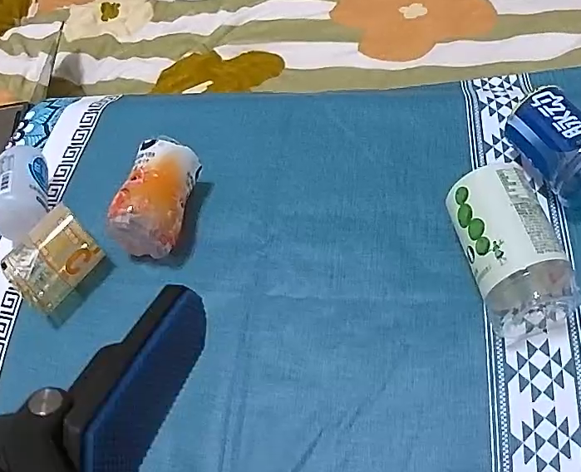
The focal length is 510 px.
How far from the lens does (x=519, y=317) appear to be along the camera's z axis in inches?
12.89

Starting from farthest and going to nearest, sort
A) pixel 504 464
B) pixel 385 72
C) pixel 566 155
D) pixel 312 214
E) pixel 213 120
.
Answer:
pixel 385 72
pixel 213 120
pixel 312 214
pixel 566 155
pixel 504 464

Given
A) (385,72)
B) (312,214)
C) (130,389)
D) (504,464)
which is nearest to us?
(130,389)

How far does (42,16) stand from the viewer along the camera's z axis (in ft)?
3.665

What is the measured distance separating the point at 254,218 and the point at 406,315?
0.149 m

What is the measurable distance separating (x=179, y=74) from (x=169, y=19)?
210 millimetres

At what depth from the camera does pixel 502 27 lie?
756mm

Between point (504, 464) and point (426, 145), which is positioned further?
point (426, 145)

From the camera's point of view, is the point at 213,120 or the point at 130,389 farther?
the point at 213,120

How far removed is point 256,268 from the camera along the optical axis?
0.398m

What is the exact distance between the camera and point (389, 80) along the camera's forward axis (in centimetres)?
74.6

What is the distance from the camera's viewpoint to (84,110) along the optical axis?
0.557 metres

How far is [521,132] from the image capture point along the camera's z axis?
0.361m

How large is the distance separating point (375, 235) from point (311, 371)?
0.117m

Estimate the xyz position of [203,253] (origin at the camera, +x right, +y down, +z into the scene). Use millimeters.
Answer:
(-72, 15, 416)

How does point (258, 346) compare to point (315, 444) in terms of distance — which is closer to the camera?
point (315, 444)

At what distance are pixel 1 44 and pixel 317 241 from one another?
1.092m

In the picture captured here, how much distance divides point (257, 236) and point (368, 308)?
0.361 ft

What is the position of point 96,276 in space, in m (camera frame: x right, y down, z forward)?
(-0.171, 0.040, 0.425)

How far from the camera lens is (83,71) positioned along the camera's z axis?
0.936 metres

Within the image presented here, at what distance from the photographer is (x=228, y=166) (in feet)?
1.514

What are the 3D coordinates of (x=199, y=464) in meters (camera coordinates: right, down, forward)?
(-0.069, 0.156, 0.323)

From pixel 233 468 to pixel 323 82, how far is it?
0.608 metres
